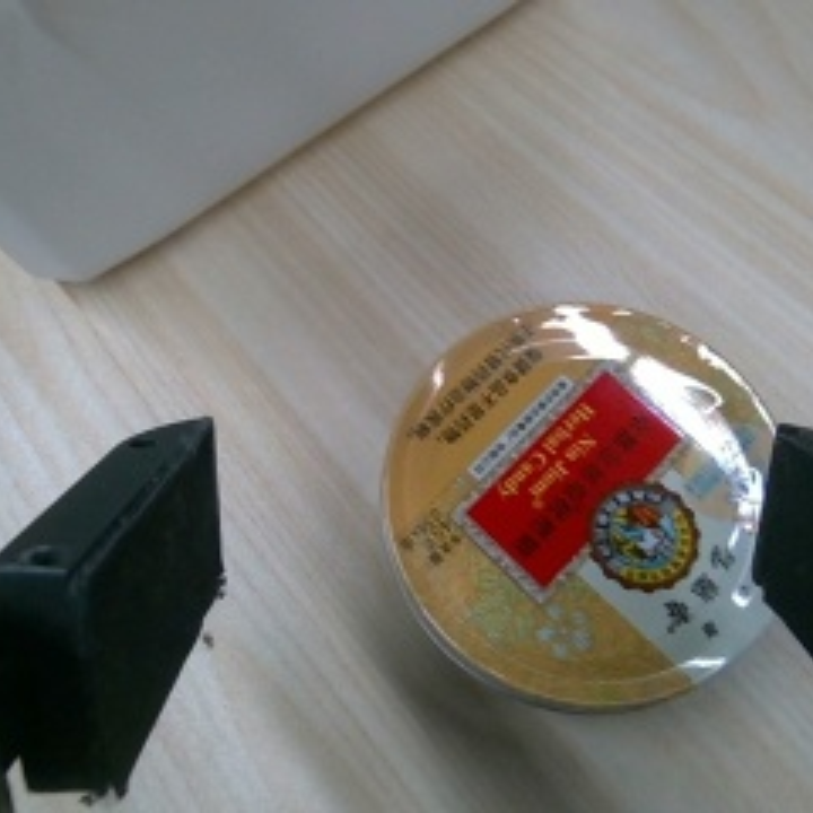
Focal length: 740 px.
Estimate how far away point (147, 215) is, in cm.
15.4
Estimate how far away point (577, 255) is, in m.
0.167
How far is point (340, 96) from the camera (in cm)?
16.7
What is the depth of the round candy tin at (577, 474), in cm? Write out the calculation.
Physical span ≈ 6.9 cm
Edges: (577, 306), (577, 706)
Apparent span = 706 − 306 = 400 px
Distance from the camera = focal length × physical span ÷ apparent span = 740 × 6.9 ÷ 400 = 12.8 cm
